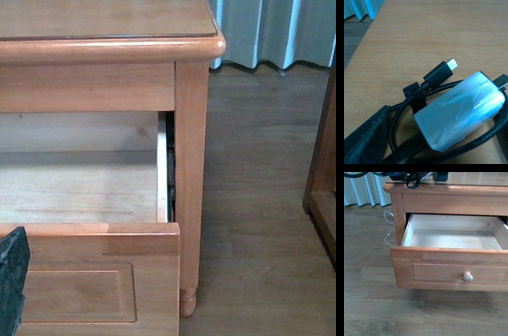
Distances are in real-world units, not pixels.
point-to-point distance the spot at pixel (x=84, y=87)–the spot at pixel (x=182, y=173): 0.166 metres
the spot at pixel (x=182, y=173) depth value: 0.522 metres
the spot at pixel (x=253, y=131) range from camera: 1.215 metres
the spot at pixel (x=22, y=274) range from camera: 0.097 metres
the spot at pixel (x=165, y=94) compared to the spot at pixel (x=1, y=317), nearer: the spot at pixel (x=1, y=317)
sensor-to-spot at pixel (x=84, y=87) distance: 0.453 metres
